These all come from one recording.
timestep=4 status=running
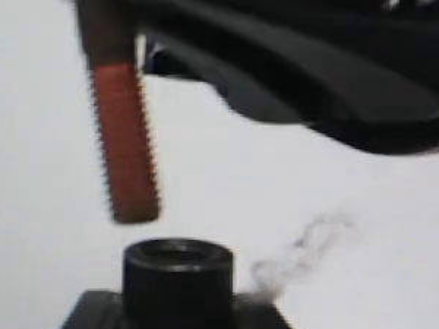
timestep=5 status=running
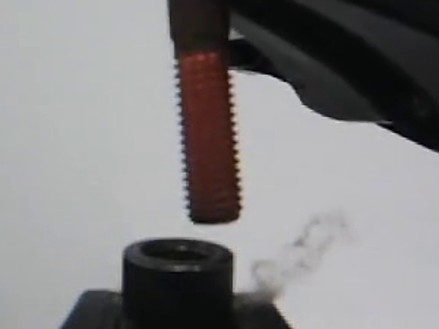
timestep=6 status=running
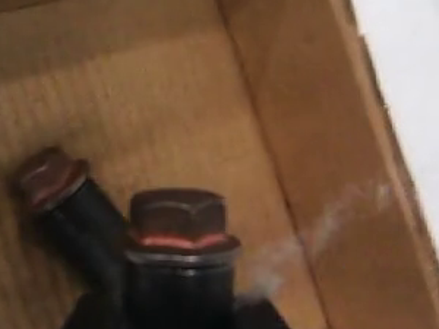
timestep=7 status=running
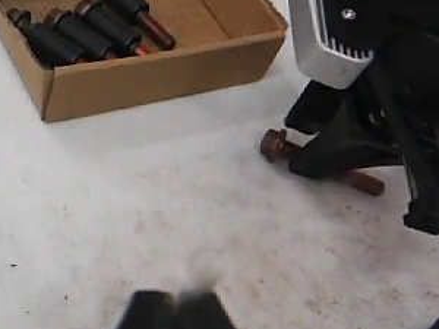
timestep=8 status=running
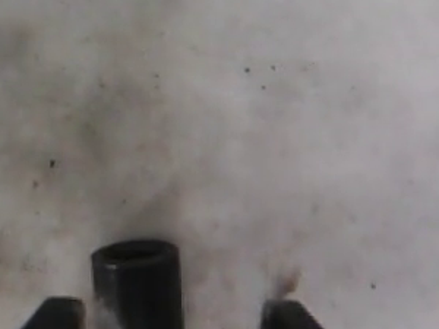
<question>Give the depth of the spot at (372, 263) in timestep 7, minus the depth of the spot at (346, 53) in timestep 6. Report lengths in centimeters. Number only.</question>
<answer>21.3</answer>
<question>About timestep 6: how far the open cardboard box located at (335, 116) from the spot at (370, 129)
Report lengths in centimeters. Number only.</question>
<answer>1.0</answer>
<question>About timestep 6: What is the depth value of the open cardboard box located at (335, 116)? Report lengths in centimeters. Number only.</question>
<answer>18.8</answer>
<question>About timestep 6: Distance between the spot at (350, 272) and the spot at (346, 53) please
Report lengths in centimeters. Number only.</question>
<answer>5.9</answer>
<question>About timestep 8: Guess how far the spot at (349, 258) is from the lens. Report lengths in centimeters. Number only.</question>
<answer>16.2</answer>
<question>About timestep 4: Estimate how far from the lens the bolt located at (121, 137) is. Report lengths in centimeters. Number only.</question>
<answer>10.4</answer>
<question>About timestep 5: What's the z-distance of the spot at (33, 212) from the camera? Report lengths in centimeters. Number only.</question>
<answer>100.4</answer>
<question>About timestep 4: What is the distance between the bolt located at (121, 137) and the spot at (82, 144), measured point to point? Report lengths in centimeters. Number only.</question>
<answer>80.4</answer>
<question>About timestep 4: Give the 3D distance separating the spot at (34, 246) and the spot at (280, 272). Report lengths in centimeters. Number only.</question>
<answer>35.5</answer>
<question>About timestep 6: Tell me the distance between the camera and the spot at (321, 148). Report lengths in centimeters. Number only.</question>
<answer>19.3</answer>
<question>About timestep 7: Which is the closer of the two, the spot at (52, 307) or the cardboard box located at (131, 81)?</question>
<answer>spot at (52, 307)</answer>
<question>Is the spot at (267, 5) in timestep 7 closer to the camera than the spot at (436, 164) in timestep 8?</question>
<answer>no</answer>
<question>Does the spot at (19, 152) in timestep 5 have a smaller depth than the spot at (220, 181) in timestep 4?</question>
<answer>no</answer>
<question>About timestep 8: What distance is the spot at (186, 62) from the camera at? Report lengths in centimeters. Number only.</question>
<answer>15.1</answer>
